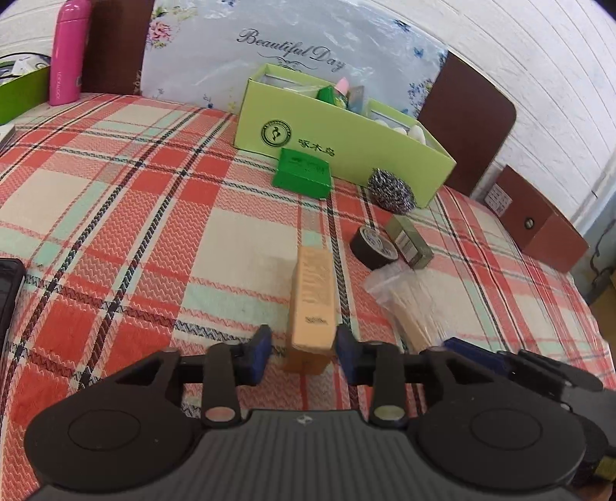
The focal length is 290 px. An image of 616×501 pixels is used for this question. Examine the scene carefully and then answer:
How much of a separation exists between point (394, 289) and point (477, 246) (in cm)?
24.1

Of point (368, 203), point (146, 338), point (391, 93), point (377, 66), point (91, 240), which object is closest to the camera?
point (146, 338)

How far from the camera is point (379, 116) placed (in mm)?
426

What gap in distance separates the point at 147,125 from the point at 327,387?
35.6 centimetres

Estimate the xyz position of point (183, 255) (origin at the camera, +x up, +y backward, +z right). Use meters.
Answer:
(0.004, -0.193, -0.086)

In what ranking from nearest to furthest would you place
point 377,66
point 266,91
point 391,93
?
point 266,91 → point 377,66 → point 391,93

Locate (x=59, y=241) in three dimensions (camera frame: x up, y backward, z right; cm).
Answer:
(1.5, -15.4, -18.0)

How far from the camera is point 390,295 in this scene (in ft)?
0.758

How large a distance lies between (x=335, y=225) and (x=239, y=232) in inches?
3.87

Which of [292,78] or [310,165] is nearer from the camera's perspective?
[310,165]

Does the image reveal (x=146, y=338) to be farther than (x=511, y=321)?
No

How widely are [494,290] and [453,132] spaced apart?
1.016 ft

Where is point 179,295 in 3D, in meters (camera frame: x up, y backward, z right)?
(-0.022, -0.169, -0.079)

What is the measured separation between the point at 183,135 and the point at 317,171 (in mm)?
170

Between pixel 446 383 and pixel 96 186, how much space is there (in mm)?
284

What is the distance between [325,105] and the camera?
10.98 inches

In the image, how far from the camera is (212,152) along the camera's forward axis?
11.58 inches

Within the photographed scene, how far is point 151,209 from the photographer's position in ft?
0.690

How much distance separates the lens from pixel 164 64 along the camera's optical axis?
347 mm

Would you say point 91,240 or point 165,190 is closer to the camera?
point 91,240

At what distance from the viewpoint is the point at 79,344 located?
0.119 m

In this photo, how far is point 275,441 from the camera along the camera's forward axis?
0.053 m

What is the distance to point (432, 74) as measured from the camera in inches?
14.72
